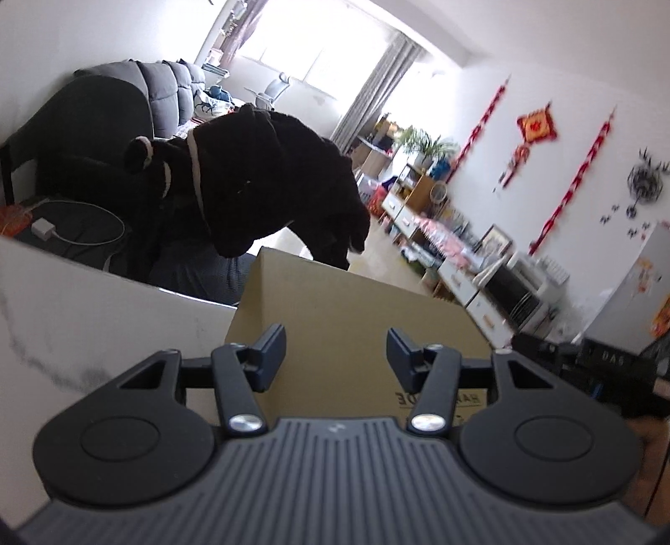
Along the viewing direction, how far away is pixel x=560, y=99? Answer in m.
2.04

In terms of distance from the camera, does the white marble desk seen at x=84, y=319 exceed pixel x=421, y=185?
no

Checking: how far is pixel x=507, y=84 from my camera right now? Answer in m.
2.63

Compare pixel x=363, y=116 with pixel x=574, y=174: which one is closer to the camera?
pixel x=574, y=174

What depth would a depth sensor at the camera report for pixel x=442, y=382? Answer in m.
0.08

Is pixel x=384, y=174 less than 2 meters from the camera?
no

distance pixel x=574, y=174 and the white marble desk seen at x=84, y=319
Answer in m.
2.83

